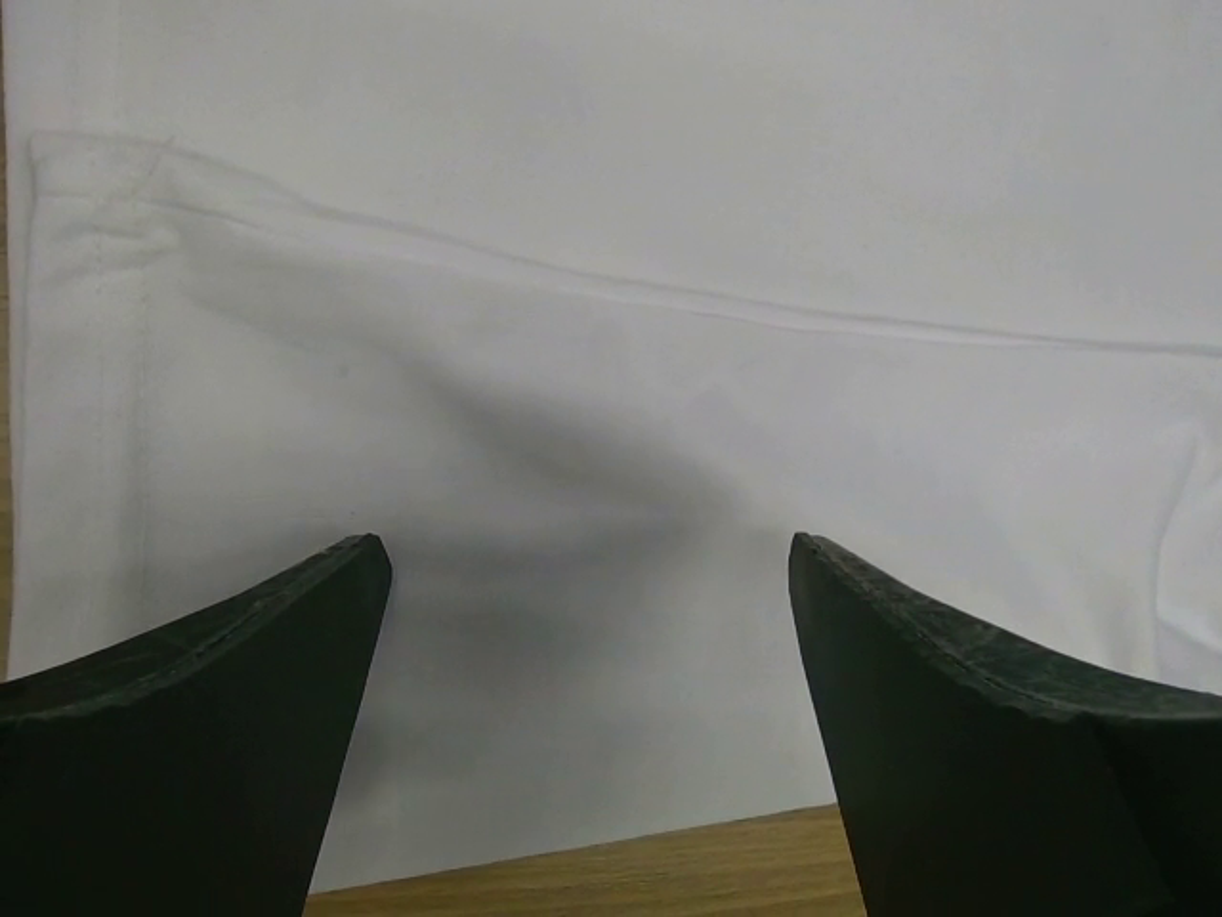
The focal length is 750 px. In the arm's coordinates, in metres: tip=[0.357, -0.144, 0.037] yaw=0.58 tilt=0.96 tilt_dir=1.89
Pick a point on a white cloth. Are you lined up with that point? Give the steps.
White cloth: at (944, 214)
Going straight down, the gripper lands at: (558, 543)
Offset right in the image: about 0.108 m
Offset up in the image: about 0.086 m
Image right, in the arm's axes = (cos(yaw), sin(yaw)) = (cos(0.58), sin(0.58)) = (0.836, 0.548)
Image up, in the arm's axes = (-sin(yaw), cos(yaw)) = (-0.548, 0.836)
Move = offset right * image right + offset up * image up = 0.108 * (0.836, 0.548) + 0.086 * (-0.548, 0.836) = (0.043, 0.131) m
New position = tip + move = (0.357, -0.144) + (0.043, 0.131) = (0.400, -0.013) m
Distance to move = sqrt(0.043^2 + 0.131^2) = 0.138 m
Lined up (within 0.02 m)? 0.138 >= 0.02, so no
